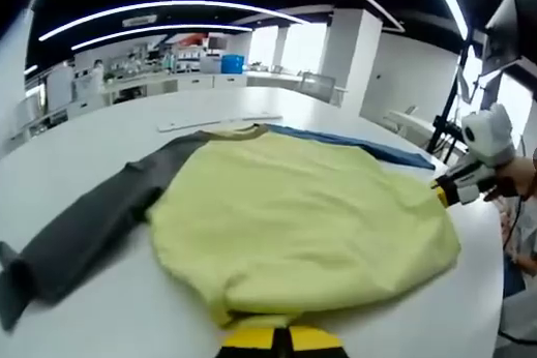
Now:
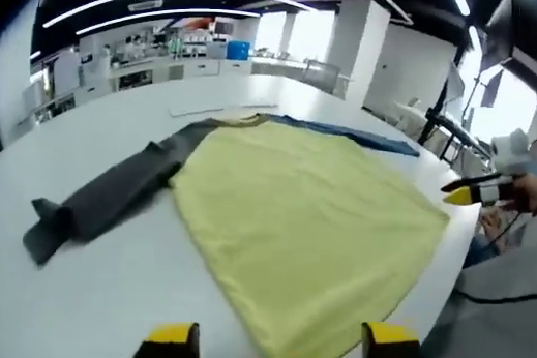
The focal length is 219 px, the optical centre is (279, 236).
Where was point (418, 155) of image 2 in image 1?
[434, 168]
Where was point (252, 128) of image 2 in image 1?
[251, 141]
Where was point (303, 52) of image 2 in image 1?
[297, 65]
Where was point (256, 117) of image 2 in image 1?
[254, 128]
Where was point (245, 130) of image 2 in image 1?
[242, 144]
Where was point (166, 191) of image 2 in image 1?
[144, 228]
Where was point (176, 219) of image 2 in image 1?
[153, 271]
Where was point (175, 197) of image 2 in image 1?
[153, 235]
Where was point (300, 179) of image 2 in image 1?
[316, 205]
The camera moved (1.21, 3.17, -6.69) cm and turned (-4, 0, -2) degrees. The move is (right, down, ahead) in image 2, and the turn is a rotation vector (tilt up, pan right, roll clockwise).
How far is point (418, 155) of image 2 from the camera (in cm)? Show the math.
Match in image 1: (434, 168)
Lens distortion: too large to triangulate
Depth by eye ≈ 52.3 cm
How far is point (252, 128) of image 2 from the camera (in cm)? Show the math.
Match in image 1: (251, 141)
Lens distortion: too large to triangulate
Depth by eye ≈ 38.6 cm
